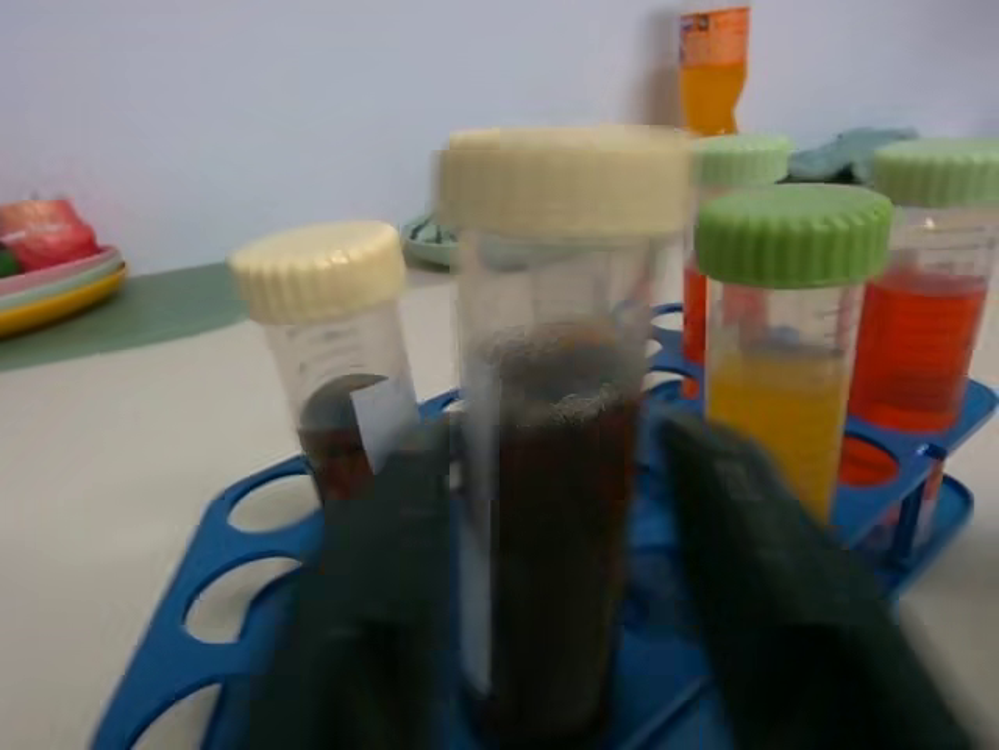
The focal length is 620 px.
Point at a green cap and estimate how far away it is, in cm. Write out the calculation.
Pixel: (778, 235)
Edge pixels: (695, 236), (887, 236)
Apparent size = 887 - 695 = 192 px
Real size: about 3.3 cm
Distance from the camera = focal length * real size / apparent size = 620 * 3.3 / 192 = 10.7 cm
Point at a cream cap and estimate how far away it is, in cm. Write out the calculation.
Pixel: (320, 272)
Edge pixels: (240, 288), (402, 256)
Apparent size = sqrt((402 - 240)^2 + (288 - 256)^2) = 165 px
Real size: about 3.3 cm
Distance from the camera = focal length * real size / apparent size = 620 * 3.3 / 165 = 12.4 cm
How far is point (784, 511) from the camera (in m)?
0.07
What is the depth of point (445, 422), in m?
0.11
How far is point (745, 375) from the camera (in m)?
0.12
